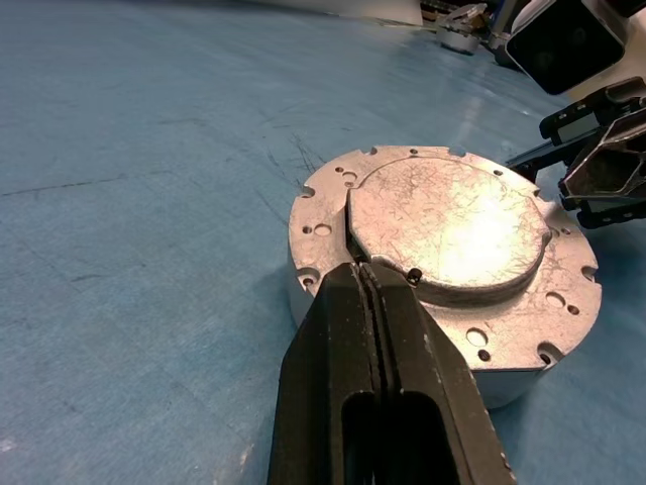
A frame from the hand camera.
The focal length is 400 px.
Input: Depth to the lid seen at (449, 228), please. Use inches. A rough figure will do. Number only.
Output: 5
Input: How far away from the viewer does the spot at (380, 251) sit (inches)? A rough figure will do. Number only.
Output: 4
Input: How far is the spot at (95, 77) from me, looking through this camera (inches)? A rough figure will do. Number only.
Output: 10
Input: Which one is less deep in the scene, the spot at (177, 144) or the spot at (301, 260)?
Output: spot at (301, 260)
